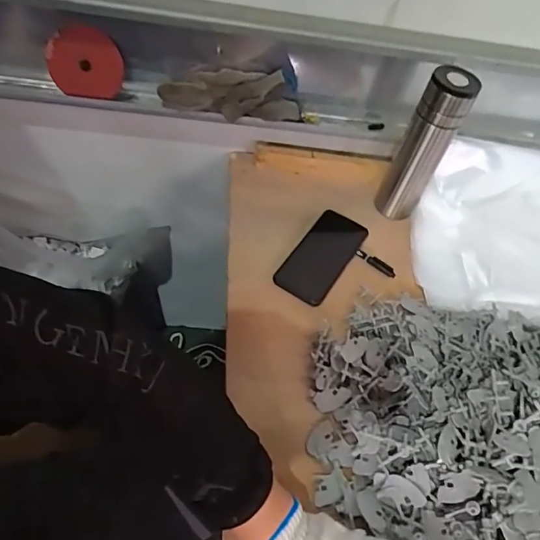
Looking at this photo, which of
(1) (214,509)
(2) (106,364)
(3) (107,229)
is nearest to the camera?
(2) (106,364)

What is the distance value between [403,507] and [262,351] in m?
0.23

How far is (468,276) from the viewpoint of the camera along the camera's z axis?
663mm

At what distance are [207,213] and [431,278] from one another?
1.452 ft

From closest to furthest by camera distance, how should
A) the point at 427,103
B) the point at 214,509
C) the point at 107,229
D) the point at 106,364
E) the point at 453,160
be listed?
1. the point at 106,364
2. the point at 214,509
3. the point at 427,103
4. the point at 453,160
5. the point at 107,229

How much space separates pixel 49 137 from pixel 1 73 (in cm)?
12.6

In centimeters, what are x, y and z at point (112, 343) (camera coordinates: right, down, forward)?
(-11.5, 5.4, 35.1)

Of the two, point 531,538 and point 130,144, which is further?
point 130,144

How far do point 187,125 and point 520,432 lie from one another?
0.63 metres

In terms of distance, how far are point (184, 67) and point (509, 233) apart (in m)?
0.53

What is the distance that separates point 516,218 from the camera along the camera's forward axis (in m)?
0.69

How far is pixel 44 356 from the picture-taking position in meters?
0.33

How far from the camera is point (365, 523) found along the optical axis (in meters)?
0.49

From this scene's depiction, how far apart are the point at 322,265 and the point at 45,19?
48.8 centimetres

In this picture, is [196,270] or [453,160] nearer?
[453,160]

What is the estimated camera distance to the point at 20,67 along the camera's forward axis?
692 mm

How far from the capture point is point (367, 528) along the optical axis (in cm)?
49.2

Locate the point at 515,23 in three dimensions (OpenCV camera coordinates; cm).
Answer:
(44.7, -44.8, 87.2)

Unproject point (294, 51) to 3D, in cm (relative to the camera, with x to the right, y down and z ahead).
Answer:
(3.4, -30.7, 67.3)

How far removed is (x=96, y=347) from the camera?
1.134ft

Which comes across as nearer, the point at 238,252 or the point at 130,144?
the point at 238,252

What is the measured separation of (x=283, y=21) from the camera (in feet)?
2.08

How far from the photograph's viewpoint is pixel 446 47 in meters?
0.66
